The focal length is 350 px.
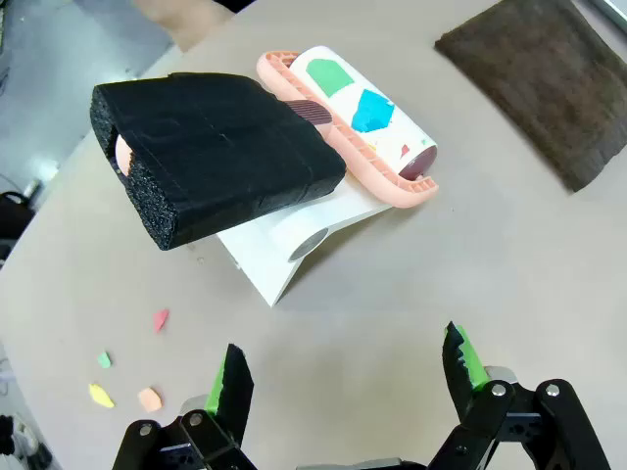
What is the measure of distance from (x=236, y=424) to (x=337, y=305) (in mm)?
136

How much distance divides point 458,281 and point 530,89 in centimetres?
16.4

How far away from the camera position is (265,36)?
0.273 meters

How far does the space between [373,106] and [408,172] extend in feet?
0.129

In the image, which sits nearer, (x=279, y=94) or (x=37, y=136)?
(x=279, y=94)

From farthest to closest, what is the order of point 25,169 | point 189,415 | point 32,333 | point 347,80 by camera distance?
point 25,169, point 32,333, point 347,80, point 189,415

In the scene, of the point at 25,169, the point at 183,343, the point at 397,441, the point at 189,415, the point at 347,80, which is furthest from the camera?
the point at 25,169

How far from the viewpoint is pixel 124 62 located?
3.307 feet

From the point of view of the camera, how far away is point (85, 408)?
0.262 meters

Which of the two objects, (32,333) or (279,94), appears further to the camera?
(32,333)

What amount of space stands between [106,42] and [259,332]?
1.442 m

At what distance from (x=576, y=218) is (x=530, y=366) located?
0.115 meters

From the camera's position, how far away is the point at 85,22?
3.579 ft

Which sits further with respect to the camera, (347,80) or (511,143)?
(511,143)

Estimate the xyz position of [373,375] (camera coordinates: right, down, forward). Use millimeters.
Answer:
(36, 83, 229)

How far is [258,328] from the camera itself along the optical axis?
0.245 meters

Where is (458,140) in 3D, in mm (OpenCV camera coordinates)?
(102, -83, 237)

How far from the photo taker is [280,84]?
0.182 meters

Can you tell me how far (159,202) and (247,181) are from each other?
1.24 inches

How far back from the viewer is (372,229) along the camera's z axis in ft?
0.787

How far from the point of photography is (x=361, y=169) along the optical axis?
166 millimetres

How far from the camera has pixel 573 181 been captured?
0.210m

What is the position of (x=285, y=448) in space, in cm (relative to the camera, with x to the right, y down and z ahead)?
(-2.6, 14.3, 23.2)
